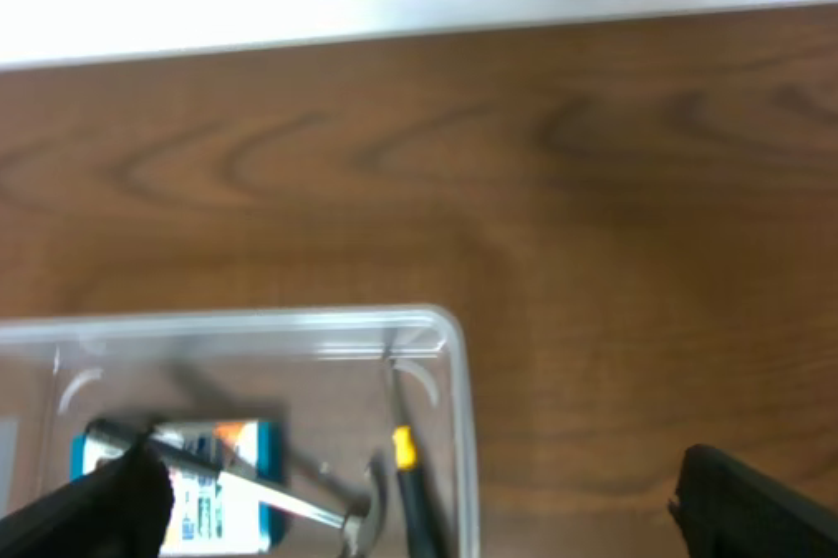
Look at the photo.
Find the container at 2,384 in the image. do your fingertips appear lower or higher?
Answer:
lower
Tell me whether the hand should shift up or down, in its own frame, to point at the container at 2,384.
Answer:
down
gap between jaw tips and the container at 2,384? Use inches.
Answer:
approximately 15.2 in
